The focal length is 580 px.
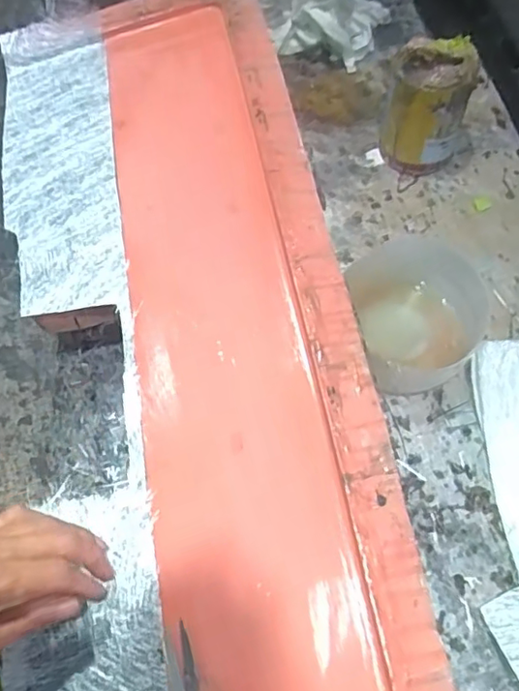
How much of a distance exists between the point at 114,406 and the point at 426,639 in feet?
1.219

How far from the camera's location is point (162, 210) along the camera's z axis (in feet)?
1.846

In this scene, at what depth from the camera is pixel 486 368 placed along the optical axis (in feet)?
2.084

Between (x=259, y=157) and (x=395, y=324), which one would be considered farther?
(x=395, y=324)

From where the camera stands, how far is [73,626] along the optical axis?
0.412 m

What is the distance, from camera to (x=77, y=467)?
59.5cm

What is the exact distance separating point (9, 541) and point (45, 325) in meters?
0.242

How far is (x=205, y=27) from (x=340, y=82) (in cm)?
28.6

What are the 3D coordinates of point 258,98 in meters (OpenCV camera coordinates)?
(-0.002, -0.258, 0.607)

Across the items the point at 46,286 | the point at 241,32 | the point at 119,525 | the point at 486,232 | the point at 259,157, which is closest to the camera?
the point at 119,525

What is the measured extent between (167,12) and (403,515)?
60.9 cm

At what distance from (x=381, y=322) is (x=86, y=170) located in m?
0.369

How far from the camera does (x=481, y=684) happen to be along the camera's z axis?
51.6 centimetres

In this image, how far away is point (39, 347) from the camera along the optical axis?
4.585ft

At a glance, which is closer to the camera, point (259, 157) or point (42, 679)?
point (42, 679)

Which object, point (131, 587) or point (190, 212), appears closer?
point (131, 587)

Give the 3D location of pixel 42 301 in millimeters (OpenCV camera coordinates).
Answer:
(-196, -40, 521)

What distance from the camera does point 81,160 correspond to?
1.940 feet

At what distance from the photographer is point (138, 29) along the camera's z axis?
0.672m

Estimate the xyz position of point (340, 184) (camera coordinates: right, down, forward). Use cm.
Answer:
(11.1, -22.1, 79.5)

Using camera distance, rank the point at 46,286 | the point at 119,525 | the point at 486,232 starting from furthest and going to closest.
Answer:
1. the point at 486,232
2. the point at 46,286
3. the point at 119,525

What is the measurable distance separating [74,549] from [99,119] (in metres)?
0.446

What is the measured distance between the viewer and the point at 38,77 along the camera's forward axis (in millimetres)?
652
